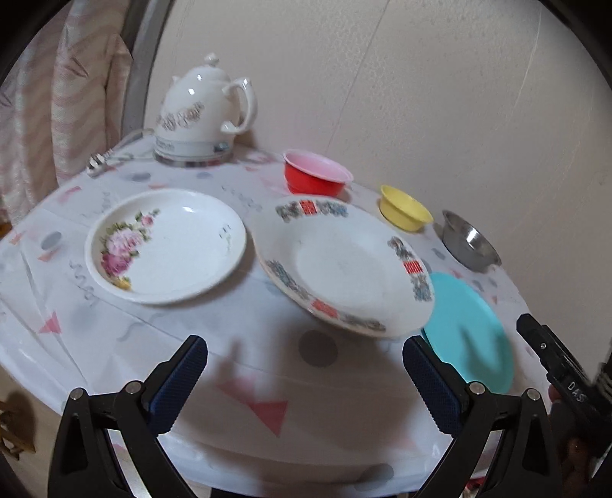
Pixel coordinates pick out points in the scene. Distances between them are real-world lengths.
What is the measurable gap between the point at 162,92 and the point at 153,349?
54.8 cm

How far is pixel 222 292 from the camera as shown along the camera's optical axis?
18.5cm

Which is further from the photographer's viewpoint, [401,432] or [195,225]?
[195,225]

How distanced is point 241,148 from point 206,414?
18.65 inches

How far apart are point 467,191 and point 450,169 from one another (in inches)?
3.31

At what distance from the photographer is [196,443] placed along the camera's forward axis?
9.8 cm

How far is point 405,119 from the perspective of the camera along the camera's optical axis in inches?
15.75

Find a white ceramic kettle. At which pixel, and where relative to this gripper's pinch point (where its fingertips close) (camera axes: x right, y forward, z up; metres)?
[202,111], offset (-0.151, 0.144, 0.264)

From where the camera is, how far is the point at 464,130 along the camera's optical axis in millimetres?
386

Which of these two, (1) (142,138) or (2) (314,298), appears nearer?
(2) (314,298)

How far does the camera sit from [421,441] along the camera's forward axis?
13.4cm

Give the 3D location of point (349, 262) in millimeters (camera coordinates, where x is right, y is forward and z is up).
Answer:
(52, 269, 4)

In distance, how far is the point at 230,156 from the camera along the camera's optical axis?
0.40 metres

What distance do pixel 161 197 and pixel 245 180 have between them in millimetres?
147

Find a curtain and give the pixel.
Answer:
(57, 114)

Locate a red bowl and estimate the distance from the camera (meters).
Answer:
[315,177], 0.310 meters

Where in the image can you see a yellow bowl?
(405, 208)

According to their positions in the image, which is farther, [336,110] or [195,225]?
[336,110]

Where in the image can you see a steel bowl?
(470, 241)

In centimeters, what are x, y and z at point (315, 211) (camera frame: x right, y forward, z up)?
(1.4, 27.9, 6.5)

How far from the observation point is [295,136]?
1.473ft

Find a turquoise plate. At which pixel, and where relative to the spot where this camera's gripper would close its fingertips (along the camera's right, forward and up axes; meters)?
[468, 329], offset (0.221, 0.122, -0.050)

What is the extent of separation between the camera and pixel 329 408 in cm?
14.2
